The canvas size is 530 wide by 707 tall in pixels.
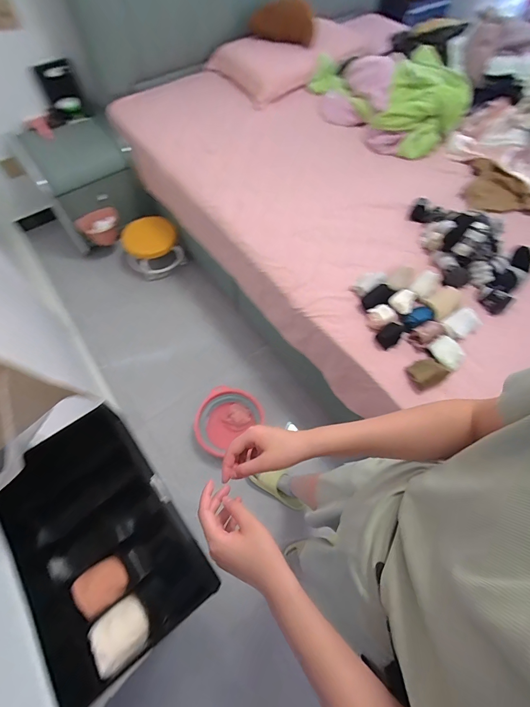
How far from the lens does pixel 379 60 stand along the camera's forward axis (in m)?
1.227

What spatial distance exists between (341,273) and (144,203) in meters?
1.221

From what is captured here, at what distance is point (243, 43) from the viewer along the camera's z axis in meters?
1.439

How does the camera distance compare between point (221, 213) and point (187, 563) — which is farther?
point (221, 213)

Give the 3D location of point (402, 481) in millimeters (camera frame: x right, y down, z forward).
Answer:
(187, 173, 444)

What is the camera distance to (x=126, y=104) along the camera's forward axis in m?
1.327

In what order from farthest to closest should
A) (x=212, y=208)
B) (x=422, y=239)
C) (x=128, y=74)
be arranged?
1. (x=128, y=74)
2. (x=212, y=208)
3. (x=422, y=239)

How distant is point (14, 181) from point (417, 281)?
1986mm

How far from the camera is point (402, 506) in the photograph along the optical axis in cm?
38.7

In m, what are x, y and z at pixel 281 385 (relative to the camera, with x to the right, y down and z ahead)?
(0.077, 0.153, 1.558)

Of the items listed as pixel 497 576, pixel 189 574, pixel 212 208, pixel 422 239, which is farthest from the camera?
pixel 212 208

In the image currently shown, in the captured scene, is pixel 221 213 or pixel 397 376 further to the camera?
pixel 221 213

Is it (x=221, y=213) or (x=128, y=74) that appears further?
(x=128, y=74)

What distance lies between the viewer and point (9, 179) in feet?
5.457

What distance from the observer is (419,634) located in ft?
0.918

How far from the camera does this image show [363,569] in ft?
1.285

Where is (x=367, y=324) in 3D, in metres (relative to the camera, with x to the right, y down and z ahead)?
(0.303, -0.086, 0.965)

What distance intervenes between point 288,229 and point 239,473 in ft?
3.074

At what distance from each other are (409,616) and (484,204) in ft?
4.498

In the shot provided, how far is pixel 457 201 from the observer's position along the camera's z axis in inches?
49.57

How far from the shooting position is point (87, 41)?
1521 millimetres

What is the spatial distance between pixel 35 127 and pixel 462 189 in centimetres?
192.8

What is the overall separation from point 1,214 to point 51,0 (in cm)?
95.7
